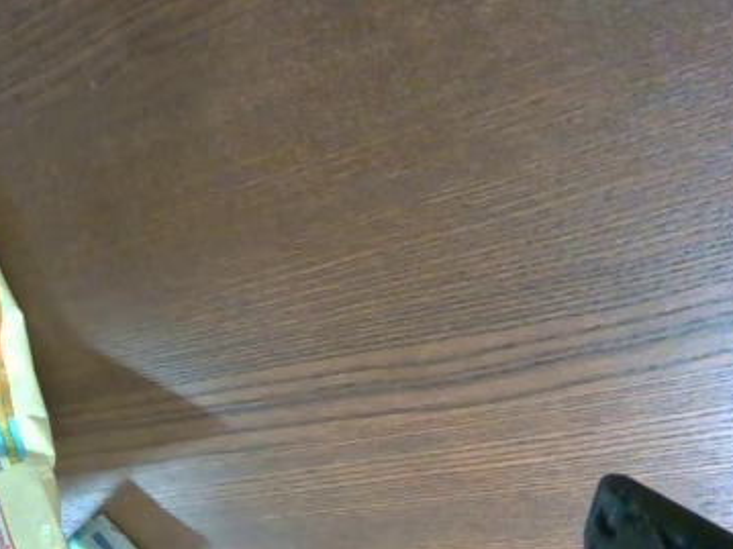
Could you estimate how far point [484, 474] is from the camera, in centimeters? 27 cm
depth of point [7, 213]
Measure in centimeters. 28 cm
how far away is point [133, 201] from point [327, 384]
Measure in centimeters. 11 cm
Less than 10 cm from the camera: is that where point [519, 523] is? no
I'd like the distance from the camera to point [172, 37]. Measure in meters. 0.24 m
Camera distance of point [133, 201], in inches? 11 in
